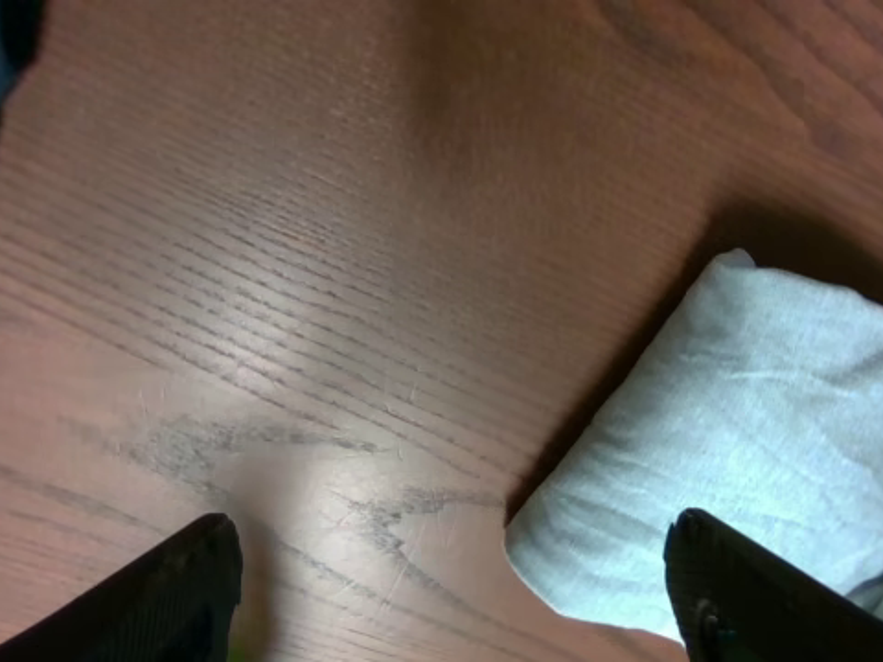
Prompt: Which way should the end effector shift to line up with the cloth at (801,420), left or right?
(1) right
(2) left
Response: 1

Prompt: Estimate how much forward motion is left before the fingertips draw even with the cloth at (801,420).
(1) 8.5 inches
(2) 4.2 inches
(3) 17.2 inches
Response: 2

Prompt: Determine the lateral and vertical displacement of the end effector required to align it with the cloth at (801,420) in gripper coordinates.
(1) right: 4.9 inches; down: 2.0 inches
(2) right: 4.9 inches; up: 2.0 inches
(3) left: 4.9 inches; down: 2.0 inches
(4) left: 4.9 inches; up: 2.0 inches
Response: 1

